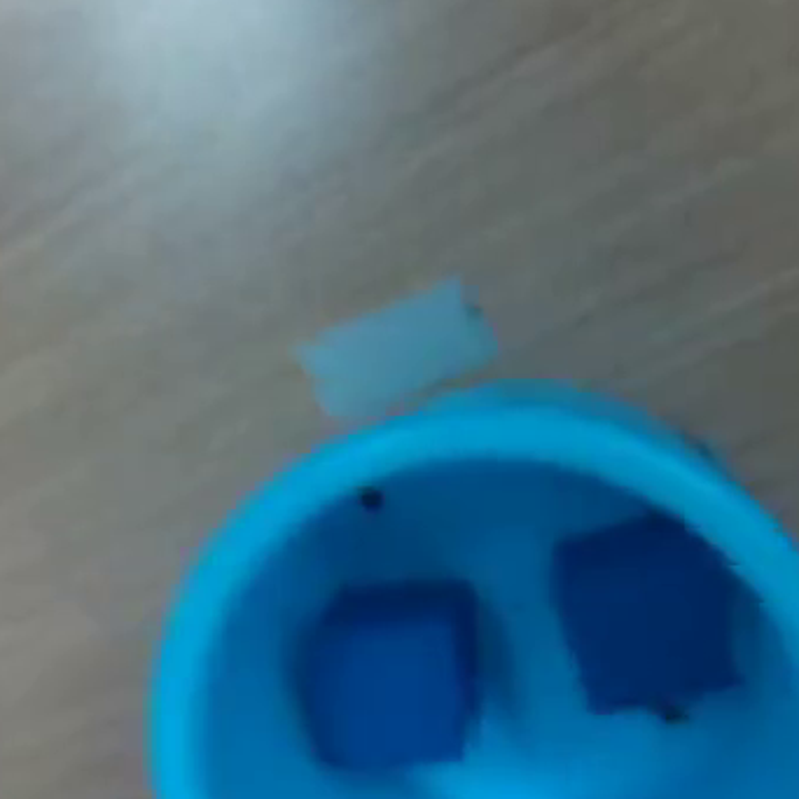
Input: Determine whether the blue cube near (x=391, y=652) is narrower than 58 millimetres. Write 1 for yes and 0 for no.
Output: 1
Input: Work out how far the blue cube near (x=391, y=652) is from the camera's viewpoint. Use millimeters.
Output: About 246 millimetres
